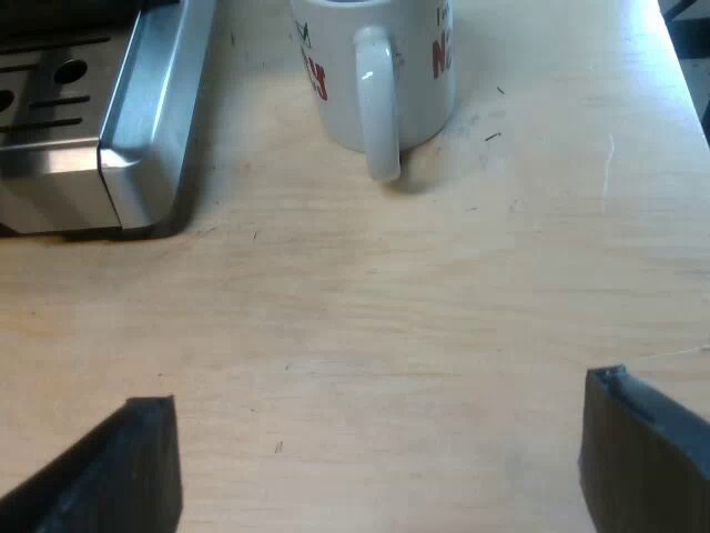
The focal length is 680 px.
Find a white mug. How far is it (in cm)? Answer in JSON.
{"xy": [372, 72], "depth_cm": 30.1}
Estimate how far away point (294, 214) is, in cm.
36.3
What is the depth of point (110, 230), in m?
0.37
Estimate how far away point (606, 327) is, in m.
0.30
